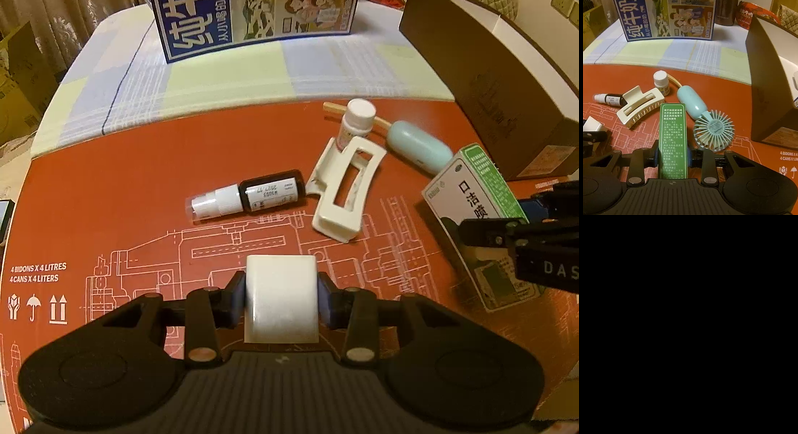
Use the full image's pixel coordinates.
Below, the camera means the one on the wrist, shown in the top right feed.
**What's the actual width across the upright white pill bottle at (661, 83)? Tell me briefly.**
Probably around 2.6 cm.

